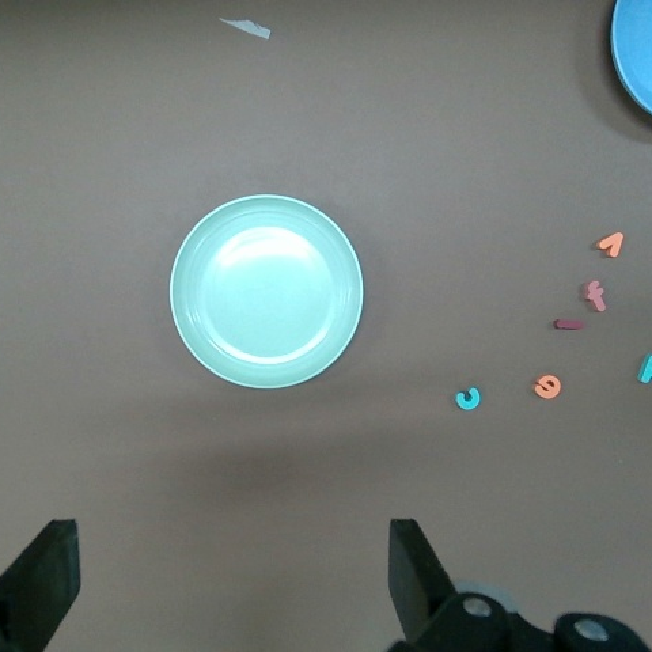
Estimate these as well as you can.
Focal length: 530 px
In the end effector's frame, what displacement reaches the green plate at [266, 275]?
Right: 0.7 centimeters; up: 8.7 centimeters; forward: 39.6 centimeters

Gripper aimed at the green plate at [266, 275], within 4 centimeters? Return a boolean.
False

